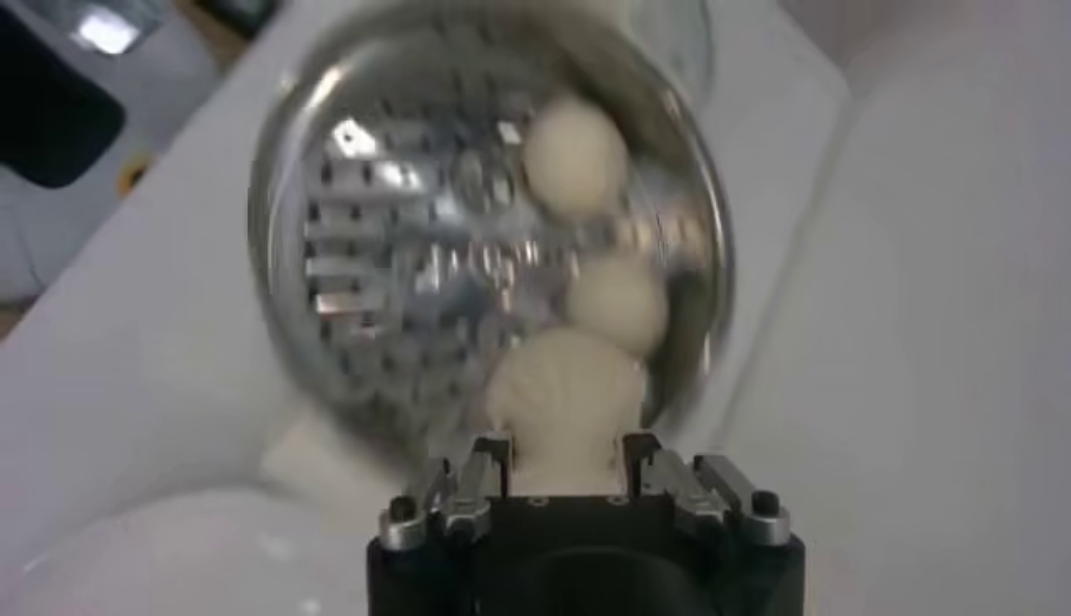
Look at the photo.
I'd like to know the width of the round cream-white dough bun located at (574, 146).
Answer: 2.9in.
